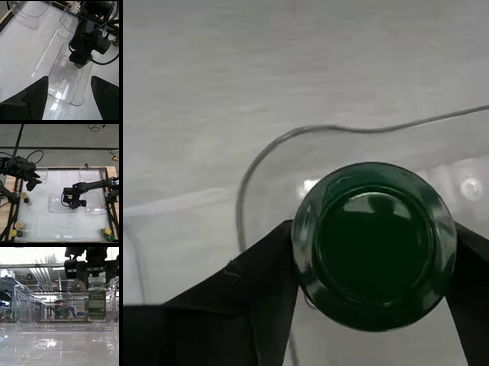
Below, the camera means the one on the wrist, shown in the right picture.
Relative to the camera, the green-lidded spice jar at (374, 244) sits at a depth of 8 cm.
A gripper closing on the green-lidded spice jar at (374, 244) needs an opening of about 4 cm.
